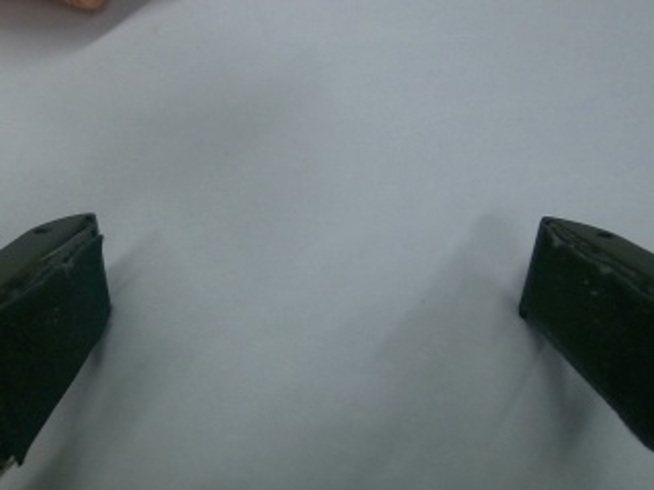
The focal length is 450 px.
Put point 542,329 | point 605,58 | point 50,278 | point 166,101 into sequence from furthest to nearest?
point 605,58 → point 166,101 → point 542,329 → point 50,278

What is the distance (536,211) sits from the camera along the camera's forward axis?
0.388 feet

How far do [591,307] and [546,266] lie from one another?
11 millimetres

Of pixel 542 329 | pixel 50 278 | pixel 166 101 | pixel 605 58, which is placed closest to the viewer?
pixel 50 278

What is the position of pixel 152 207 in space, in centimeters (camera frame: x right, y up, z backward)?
(-4.3, 0.9, -10.5)

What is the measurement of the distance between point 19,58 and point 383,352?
0.420 feet

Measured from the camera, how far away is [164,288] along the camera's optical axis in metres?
0.10

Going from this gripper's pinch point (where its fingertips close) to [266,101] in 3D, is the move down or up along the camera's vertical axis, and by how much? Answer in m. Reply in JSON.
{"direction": "up", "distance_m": 0.042}

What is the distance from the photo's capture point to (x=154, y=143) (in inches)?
4.43

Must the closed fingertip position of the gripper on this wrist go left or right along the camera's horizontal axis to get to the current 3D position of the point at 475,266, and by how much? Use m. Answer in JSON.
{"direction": "right", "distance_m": 0.036}

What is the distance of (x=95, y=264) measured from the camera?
0.257 feet

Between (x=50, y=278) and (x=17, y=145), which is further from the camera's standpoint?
(x=17, y=145)

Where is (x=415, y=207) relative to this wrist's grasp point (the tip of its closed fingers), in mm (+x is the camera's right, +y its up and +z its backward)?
(23, 12, -2)

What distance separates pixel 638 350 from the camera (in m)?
0.07

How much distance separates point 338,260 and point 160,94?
6.8cm

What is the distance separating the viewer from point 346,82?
0.421ft

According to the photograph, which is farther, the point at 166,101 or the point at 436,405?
the point at 166,101

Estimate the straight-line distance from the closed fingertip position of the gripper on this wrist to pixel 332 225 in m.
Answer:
0.008

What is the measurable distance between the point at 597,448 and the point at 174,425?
86 mm

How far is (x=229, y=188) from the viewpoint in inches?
4.33

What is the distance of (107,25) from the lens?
0.13 m

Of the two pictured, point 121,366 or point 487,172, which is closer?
point 121,366

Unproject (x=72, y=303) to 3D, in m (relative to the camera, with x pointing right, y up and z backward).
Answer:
(-0.043, -0.010, -0.071)

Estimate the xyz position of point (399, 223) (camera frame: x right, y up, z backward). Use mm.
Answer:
(18, 5, -112)

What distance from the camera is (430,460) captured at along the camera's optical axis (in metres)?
0.09

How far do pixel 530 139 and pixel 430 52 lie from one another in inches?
1.56

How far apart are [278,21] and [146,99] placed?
48 mm
